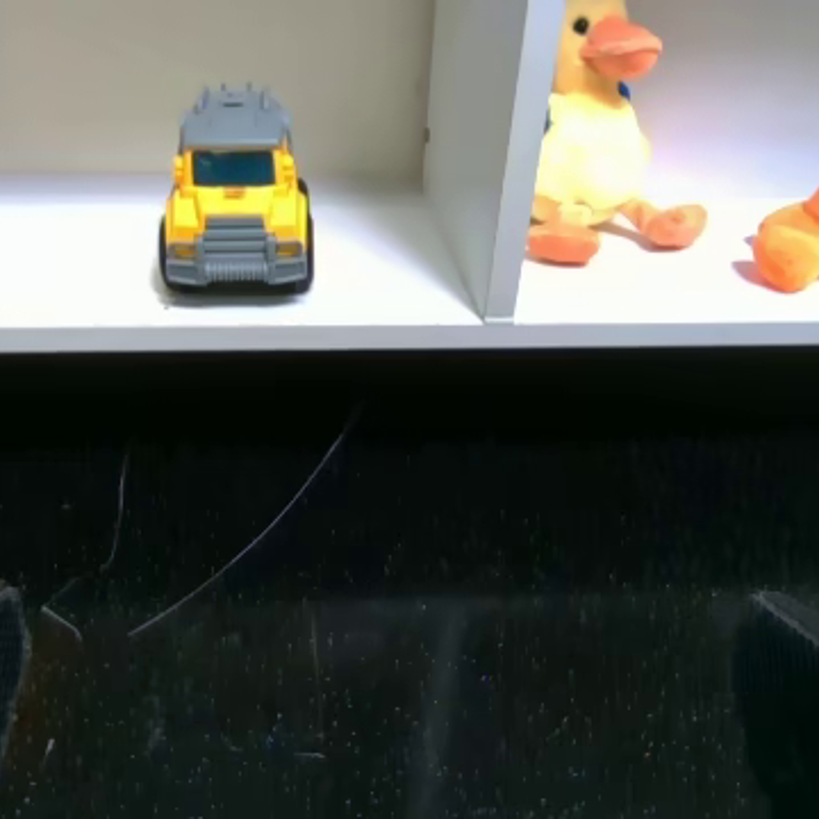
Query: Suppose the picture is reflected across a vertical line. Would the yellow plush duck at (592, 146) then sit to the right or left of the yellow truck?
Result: left
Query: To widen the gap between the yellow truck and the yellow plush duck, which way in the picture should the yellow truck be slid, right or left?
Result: left
